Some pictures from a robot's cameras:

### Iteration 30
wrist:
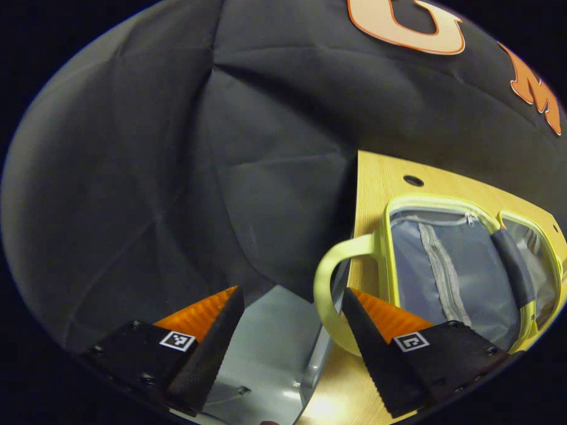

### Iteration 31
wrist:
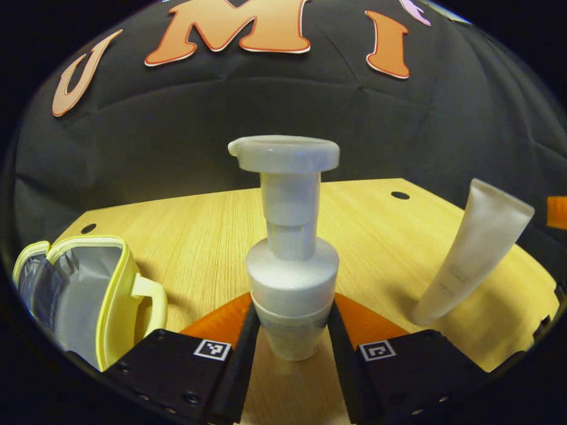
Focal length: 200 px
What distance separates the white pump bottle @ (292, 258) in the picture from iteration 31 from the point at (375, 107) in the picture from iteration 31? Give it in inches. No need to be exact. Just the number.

22


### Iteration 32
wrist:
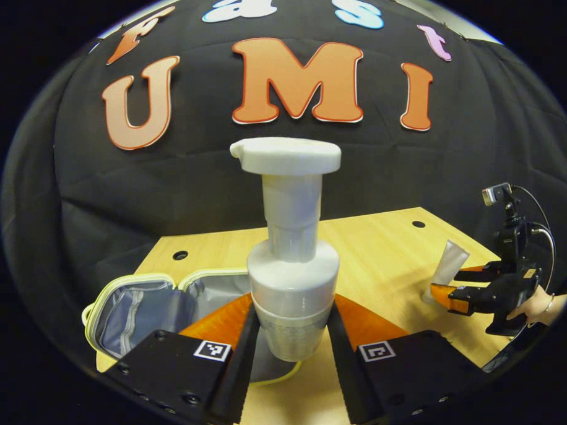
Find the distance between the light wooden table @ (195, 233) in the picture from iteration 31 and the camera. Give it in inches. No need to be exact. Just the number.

14


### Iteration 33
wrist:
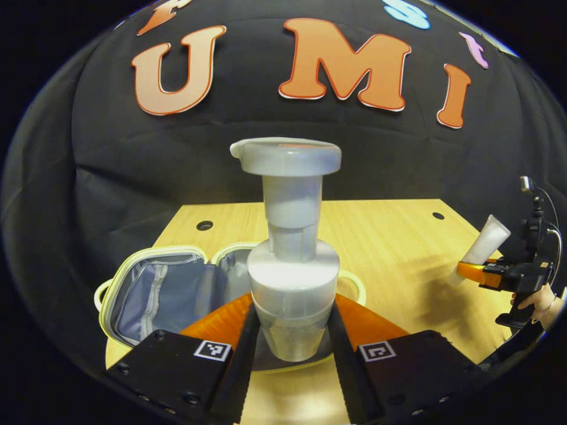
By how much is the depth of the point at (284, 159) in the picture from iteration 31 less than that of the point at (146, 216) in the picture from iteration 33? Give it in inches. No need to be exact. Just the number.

24

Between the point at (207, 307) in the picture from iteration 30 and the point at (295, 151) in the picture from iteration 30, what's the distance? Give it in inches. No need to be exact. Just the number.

19


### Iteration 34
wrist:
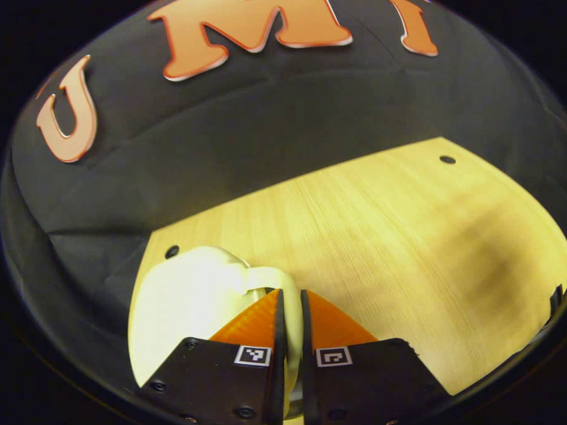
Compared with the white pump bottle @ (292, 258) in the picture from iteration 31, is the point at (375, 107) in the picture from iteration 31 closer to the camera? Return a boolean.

false

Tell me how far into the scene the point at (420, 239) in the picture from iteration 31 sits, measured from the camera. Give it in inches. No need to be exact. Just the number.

12

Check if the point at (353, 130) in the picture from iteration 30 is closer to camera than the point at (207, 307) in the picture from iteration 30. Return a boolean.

false

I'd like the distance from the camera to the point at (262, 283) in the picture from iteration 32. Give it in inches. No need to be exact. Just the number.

3

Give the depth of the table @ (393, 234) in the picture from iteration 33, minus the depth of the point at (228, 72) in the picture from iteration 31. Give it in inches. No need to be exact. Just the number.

10

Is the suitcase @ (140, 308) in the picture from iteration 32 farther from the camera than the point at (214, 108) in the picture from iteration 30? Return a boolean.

false

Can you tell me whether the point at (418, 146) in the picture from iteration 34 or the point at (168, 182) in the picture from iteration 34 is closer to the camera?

point at (168, 182) in the picture from iteration 34

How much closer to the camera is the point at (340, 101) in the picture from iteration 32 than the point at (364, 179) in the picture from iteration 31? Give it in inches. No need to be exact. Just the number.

5

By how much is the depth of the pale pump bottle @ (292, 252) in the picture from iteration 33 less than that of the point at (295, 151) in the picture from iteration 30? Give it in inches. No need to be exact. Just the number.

16

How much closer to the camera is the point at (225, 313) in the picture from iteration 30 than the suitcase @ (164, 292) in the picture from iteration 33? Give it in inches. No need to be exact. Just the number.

9

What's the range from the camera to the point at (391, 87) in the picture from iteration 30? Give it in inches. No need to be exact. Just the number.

12

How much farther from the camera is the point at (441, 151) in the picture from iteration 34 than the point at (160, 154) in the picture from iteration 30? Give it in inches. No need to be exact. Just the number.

5

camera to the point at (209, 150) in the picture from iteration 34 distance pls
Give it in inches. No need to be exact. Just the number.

16

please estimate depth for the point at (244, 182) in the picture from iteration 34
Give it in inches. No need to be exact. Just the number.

21

